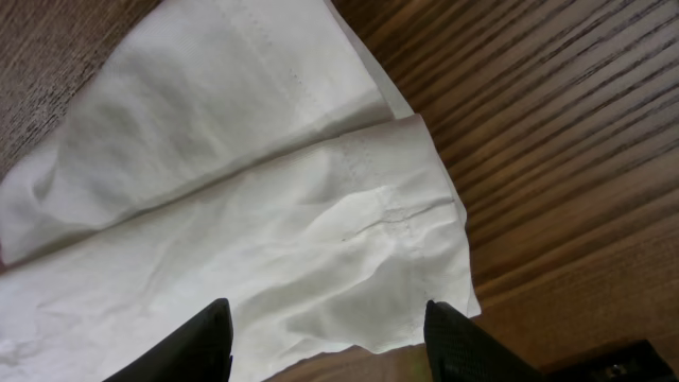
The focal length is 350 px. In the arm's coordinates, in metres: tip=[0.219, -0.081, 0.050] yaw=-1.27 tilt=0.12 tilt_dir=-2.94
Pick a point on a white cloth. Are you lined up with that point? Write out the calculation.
White cloth: pixel (319, 237)
Where the gripper would land: (338, 208)
Offset right in the image ≈ -0.008 m
Offset up in the image ≈ -0.016 m
Image right, in the arm's axes = (cos(yaw), sin(yaw)) = (cos(-1.27), sin(-1.27)) = (0.296, -0.955)
Image up, in the arm's axes = (-sin(yaw), cos(yaw)) = (0.955, 0.296)
Move = offset right · image right + offset up · image up = -0.008 · (0.296, -0.955) + (-0.016) · (0.955, 0.296) = (-0.018, 0.003) m
New position = tip + move = (0.219, -0.081) + (-0.018, 0.003) = (0.201, -0.078) m
Distance to move = √((-0.018)² + 0.003²) = 0.018 m
Lined up (within 0.02 m)? 0.018 < 0.02, so yes
